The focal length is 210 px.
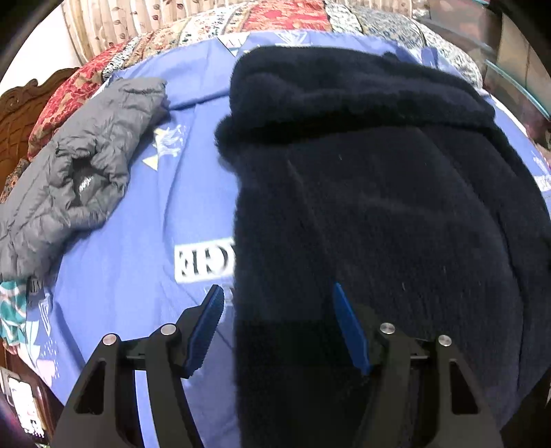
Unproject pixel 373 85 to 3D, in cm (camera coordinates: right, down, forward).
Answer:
(12.3, -18.4, 19.3)

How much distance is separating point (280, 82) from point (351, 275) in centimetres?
22.1

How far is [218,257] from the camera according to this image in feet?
0.61

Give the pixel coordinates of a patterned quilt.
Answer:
[282, 17]

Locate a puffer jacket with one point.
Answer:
[75,172]

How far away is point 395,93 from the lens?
18.7 cm

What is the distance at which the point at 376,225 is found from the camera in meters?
0.14

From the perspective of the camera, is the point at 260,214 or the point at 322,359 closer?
the point at 322,359

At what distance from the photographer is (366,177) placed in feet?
0.56

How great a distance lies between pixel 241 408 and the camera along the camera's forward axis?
0.11m

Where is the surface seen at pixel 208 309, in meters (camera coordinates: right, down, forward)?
(-0.031, 0.036, 0.092)

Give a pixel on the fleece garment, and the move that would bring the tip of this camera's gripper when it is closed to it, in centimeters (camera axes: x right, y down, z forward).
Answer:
(378, 193), offset (8.7, -6.7, 2.7)

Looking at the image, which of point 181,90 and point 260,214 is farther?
point 181,90

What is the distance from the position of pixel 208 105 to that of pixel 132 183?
0.788 ft

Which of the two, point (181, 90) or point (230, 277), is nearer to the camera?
point (230, 277)

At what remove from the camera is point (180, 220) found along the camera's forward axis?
21.7 cm

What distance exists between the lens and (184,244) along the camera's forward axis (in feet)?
0.65

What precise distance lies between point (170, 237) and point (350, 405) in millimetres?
222

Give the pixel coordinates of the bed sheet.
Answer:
(137, 275)

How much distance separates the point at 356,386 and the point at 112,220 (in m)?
0.34

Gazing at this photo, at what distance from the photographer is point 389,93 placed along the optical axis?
188mm
